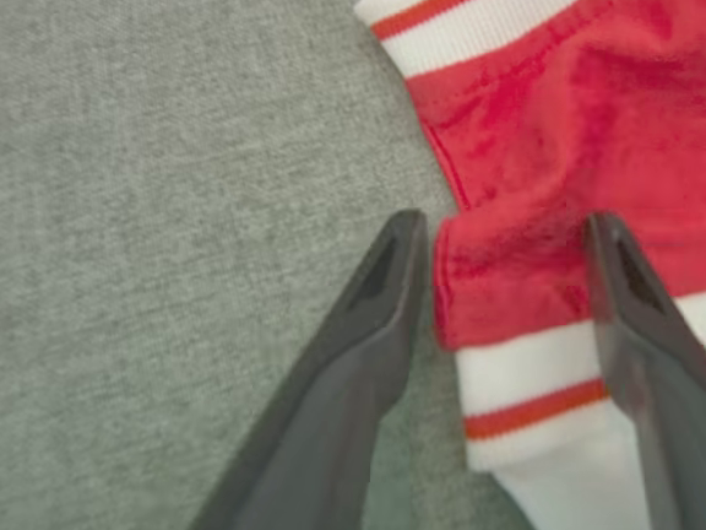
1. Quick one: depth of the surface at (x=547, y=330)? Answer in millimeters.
Roughly 94 millimeters.
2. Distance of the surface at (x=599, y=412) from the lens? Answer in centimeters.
Depth: 9.0 centimeters.
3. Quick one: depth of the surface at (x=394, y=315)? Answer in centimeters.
It's roughly 8.3 centimeters from the lens.
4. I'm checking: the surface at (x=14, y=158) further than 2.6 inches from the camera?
yes
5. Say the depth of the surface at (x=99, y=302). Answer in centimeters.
The camera is 11.0 centimeters from the surface at (x=99, y=302).
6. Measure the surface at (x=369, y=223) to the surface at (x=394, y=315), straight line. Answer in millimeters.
Straight line: 27 millimeters.
